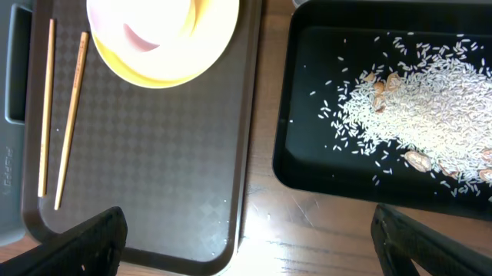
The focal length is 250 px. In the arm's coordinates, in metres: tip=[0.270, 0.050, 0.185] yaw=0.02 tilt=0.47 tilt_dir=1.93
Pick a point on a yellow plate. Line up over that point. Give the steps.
Yellow plate: at (217, 12)
Going straight down, the gripper lands at: (271, 174)
Error right in the picture ≈ -0.062 m
Error up in the picture ≈ 0.179 m
Picture right, in the arm's axes = (cos(yaw), sin(yaw)) = (cos(0.02), sin(0.02)) = (1.000, 0.020)
Picture up, in the arm's axes = (-sin(yaw), cos(yaw)) = (-0.020, 1.000)
Move = error right · picture right + error up · picture up = -0.062 · (1.000, 0.020) + 0.179 · (-0.020, 1.000) = (-0.066, 0.178) m
Target = tip + move = (0.270, 0.050) + (-0.066, 0.178) = (0.204, 0.228) m
Distance to move = √((-0.066)² + 0.178²) = 0.190 m
Lined up to begin with (within 0.02 m)? 0.190 ≥ 0.02, so no
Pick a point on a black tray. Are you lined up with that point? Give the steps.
Black tray: at (159, 149)
Going straight down, the gripper lands at: (271, 174)
Error right in the picture ≈ -0.142 m
Error up in the picture ≈ 0.021 m
Picture right, in the arm's axes = (cos(yaw), sin(yaw)) = (cos(0.02), sin(0.02)) = (1.000, 0.020)
Picture up, in the arm's axes = (-sin(yaw), cos(yaw)) = (-0.020, 1.000)
Move = error right · picture right + error up · picture up = -0.142 · (1.000, 0.020) + 0.021 · (-0.020, 1.000) = (-0.142, 0.018) m
Target = tip + move = (0.270, 0.050) + (-0.142, 0.018) = (0.128, 0.068) m
Distance to move = √((-0.142)² + 0.018²) = 0.143 m
Lined up (within 0.02 m)? 0.143 ≥ 0.02, so no
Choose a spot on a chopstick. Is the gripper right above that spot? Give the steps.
Chopstick: at (84, 37)
Going straight down, the gripper lands at: (271, 174)
Error right in the picture ≈ -0.244 m
Error up in the picture ≈ 0.166 m
Picture right, in the arm's axes = (cos(yaw), sin(yaw)) = (cos(0.02), sin(0.02)) = (1.000, 0.020)
Picture up, in the arm's axes = (-sin(yaw), cos(yaw)) = (-0.020, 1.000)
Move = error right · picture right + error up · picture up = -0.244 · (1.000, 0.020) + 0.166 · (-0.020, 1.000) = (-0.247, 0.161) m
Target = tip + move = (0.270, 0.050) + (-0.247, 0.161) = (0.023, 0.211) m
Distance to move = √((-0.247)² + 0.161²) = 0.295 m
Lined up (within 0.02 m)? 0.295 ≥ 0.02, so no
